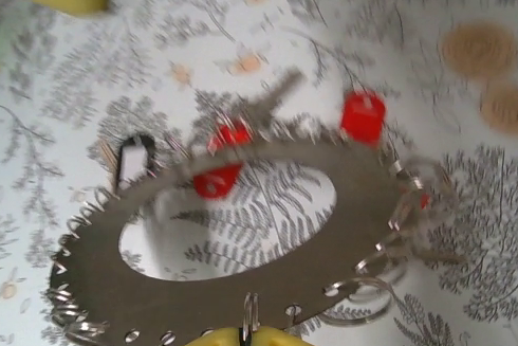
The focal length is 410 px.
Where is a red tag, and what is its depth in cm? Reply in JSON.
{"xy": [364, 115], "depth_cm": 21.7}
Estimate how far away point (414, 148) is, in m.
0.21
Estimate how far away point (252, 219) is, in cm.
21.6
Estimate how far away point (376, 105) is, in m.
0.22
